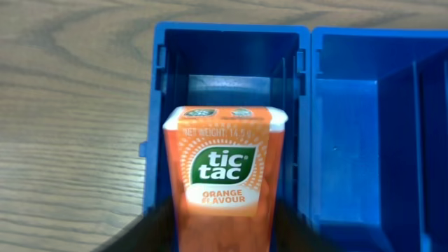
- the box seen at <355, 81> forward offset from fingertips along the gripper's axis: 5.9 in
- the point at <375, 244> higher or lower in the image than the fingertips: lower
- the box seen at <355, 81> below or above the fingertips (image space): above
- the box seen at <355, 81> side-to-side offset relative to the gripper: right by 4.8 in
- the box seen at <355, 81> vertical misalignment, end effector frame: up by 0.7 in
